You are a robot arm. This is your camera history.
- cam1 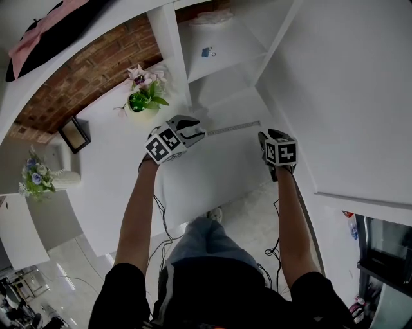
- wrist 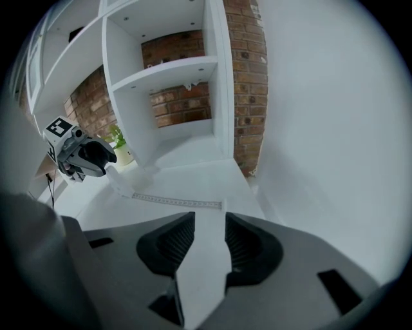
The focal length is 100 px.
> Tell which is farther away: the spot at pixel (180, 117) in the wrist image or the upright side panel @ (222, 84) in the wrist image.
the spot at pixel (180, 117) in the wrist image
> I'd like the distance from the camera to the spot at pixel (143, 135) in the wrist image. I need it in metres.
0.286 m
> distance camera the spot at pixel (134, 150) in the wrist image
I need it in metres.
0.239 m
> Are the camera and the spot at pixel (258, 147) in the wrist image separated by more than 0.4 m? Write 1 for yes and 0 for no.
1
